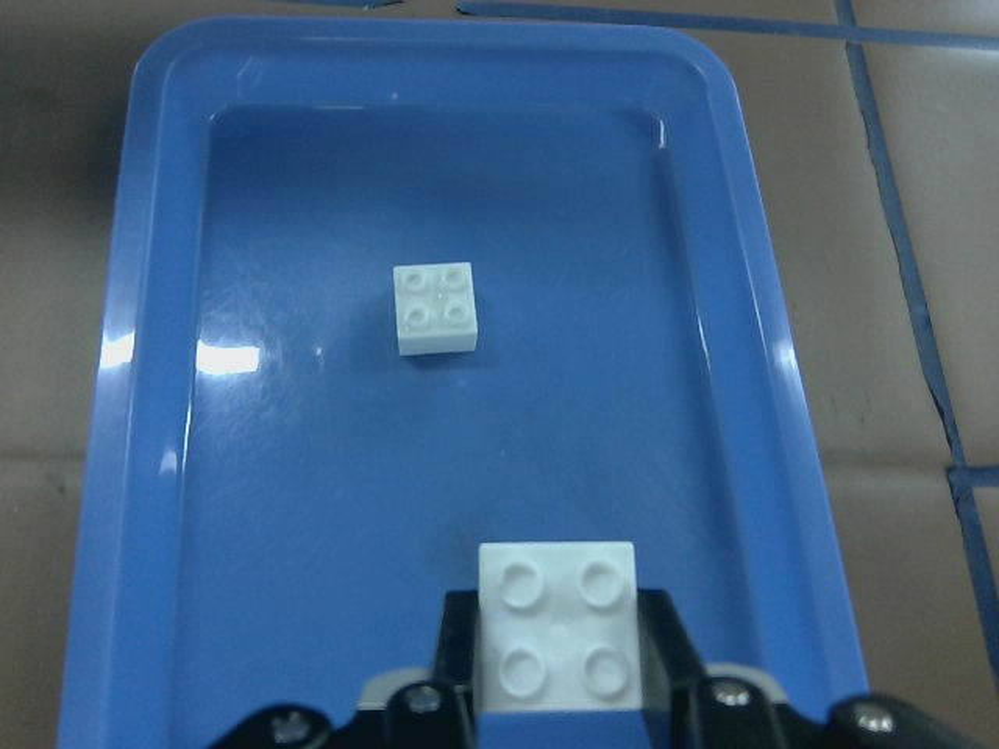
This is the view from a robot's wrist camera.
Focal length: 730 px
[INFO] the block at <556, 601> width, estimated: 3cm
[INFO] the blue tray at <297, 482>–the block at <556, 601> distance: 16cm
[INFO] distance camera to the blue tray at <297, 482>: 28cm
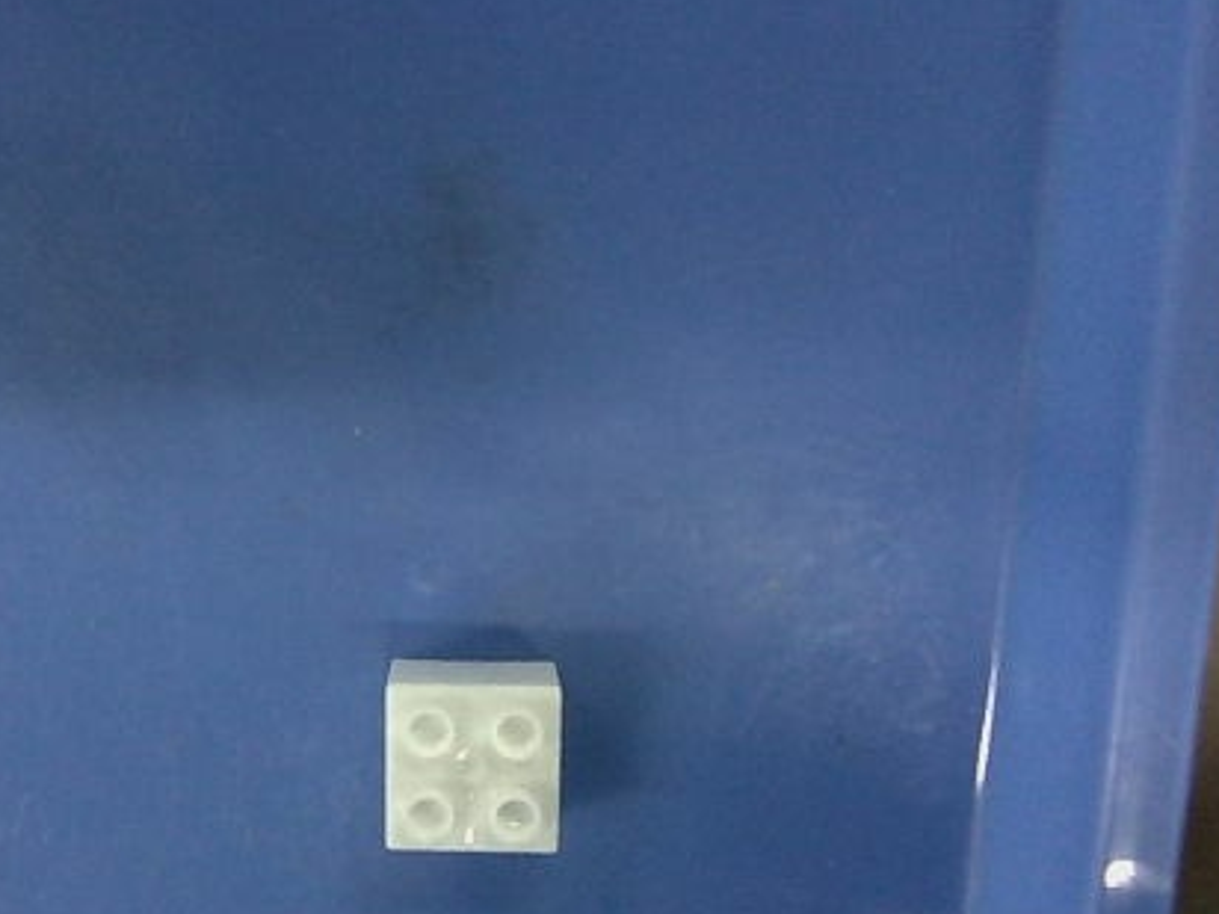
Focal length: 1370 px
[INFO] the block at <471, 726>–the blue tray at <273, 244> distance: 10cm
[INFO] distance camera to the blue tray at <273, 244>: 26cm
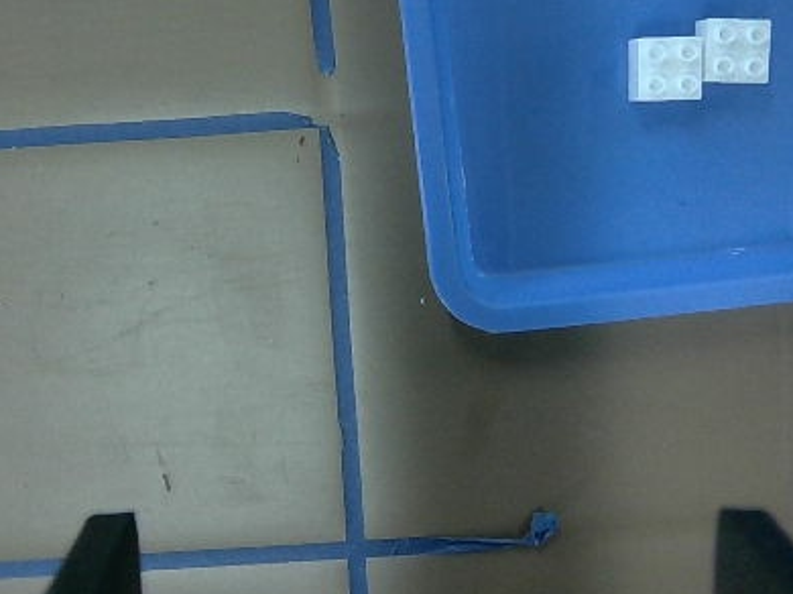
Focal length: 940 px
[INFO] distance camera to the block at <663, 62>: 48cm
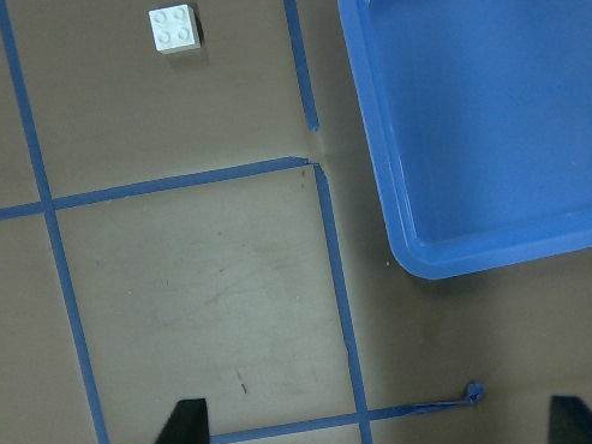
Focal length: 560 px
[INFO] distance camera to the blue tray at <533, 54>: 46cm
